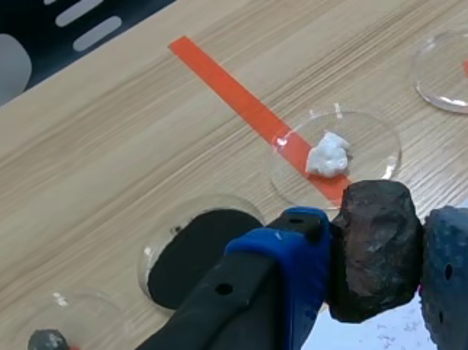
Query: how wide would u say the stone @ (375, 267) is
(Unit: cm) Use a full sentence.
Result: The width across the stone @ (375, 267) works out to 2 cm.
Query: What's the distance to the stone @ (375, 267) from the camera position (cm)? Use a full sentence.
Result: Along the camera's viewing axis, the stone @ (375, 267) is 12 cm out.
